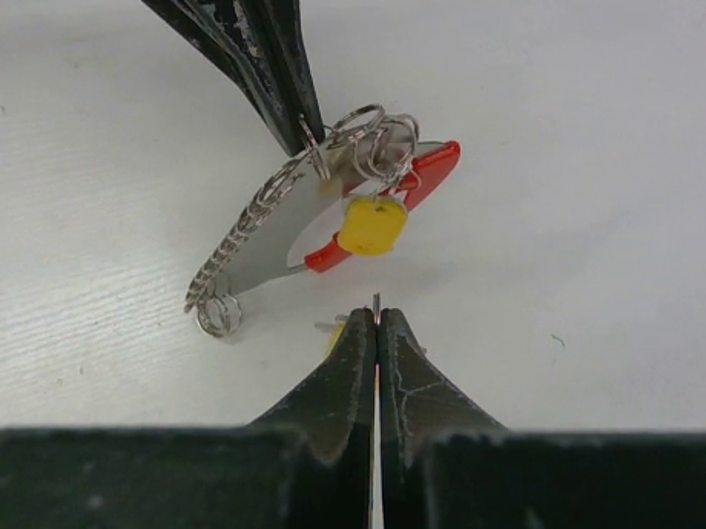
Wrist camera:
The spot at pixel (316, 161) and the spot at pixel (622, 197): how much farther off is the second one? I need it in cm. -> 16.9
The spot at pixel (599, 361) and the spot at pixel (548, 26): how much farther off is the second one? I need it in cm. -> 6.7
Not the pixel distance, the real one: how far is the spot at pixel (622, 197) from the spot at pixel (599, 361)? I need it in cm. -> 10.5
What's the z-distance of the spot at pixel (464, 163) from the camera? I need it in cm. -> 35.1
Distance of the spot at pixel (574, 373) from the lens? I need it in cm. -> 32.1
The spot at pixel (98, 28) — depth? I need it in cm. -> 34.4
